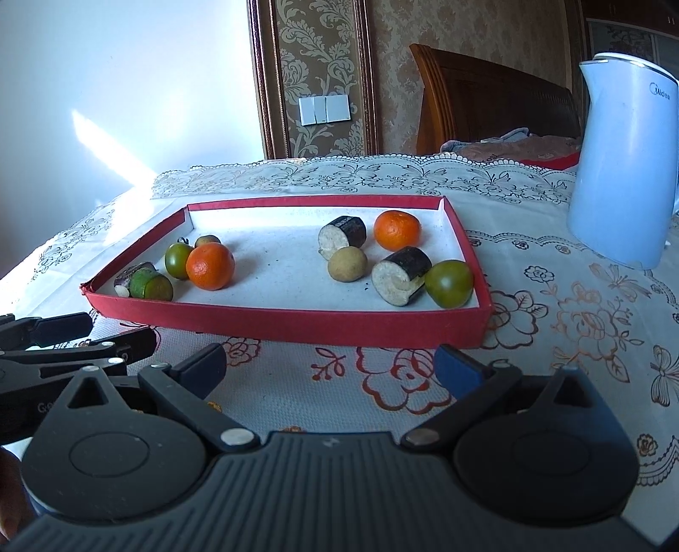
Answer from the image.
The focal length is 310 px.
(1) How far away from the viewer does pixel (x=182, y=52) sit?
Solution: 68.7 cm
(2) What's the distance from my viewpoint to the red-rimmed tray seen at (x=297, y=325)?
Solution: 19.0 cm
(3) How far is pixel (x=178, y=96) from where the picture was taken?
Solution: 75.2 cm
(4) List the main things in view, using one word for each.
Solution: Tray, fruit, kettle, tablecloth, gripper, switches, headboard, wall
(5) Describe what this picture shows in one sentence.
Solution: A black gripper faces a shallow red-and-white tray of assorted fruit and vegetable pieces on a flower-patterned tablecloth, with a light blue kettle to the right.
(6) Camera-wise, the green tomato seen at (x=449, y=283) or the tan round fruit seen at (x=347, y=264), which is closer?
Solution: the green tomato
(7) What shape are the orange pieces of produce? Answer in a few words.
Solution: Round, slightly flattened
